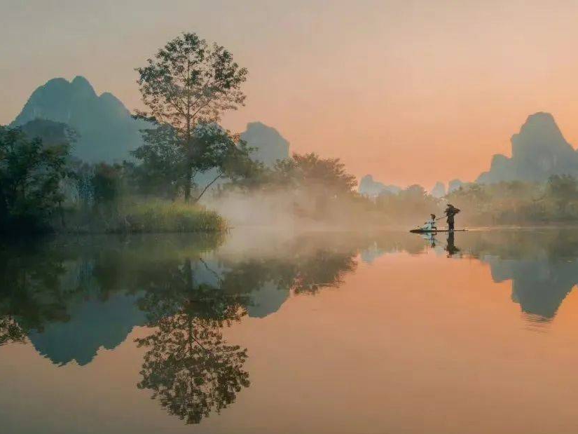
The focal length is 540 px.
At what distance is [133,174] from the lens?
51.8 metres

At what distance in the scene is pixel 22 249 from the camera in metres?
24.7

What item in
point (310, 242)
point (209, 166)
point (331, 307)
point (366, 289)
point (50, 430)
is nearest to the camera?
point (50, 430)

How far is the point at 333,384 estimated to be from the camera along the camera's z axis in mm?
5454

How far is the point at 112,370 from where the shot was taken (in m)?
6.11

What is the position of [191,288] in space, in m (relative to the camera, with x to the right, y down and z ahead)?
(-2.19, 1.61, 12.31)

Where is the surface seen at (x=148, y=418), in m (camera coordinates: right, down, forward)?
(-1.20, 1.72, 4.66)

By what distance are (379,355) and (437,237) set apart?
1189 inches

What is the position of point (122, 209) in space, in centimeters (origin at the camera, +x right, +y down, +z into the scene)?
(-1242, -58, 4099)

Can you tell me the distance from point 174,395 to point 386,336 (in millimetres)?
3367

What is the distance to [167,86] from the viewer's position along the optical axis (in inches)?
1929

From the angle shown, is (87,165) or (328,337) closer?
(328,337)

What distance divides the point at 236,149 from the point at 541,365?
47160mm

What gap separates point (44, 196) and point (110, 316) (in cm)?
3050

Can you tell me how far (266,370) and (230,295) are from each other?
215 inches

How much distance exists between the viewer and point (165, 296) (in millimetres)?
11199

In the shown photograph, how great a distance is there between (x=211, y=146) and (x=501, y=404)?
4726 centimetres

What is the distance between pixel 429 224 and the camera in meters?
40.1

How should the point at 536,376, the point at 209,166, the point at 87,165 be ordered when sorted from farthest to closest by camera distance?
1. the point at 209,166
2. the point at 87,165
3. the point at 536,376

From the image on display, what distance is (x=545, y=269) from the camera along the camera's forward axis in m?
15.6

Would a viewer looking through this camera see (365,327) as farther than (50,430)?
Yes

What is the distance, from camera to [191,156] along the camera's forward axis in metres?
49.9

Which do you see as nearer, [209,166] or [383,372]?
[383,372]
